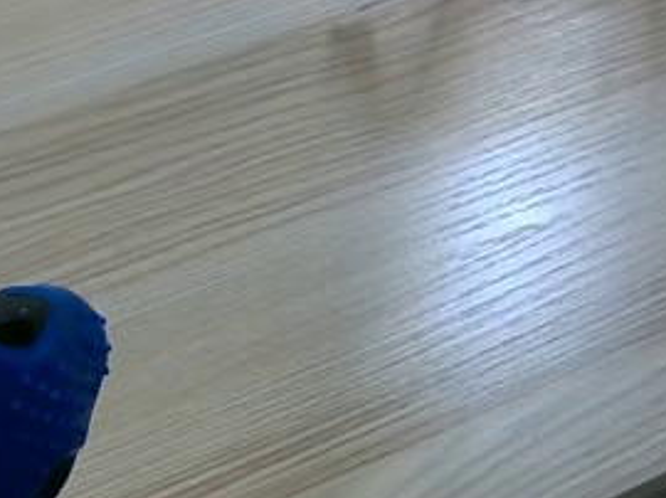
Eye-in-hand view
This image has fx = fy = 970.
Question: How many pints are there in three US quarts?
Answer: There are six US pints in three US quarts.

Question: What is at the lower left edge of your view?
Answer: It's a blue, bumpy-textured piece with black parts, probably a fingertip of my gripper.

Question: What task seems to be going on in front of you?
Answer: No clear task is visible

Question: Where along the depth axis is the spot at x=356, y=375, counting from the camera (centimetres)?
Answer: 28.1 cm

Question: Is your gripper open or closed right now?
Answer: Can't tell from this view

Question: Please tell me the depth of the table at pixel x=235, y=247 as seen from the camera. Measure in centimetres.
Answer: 31.0 cm

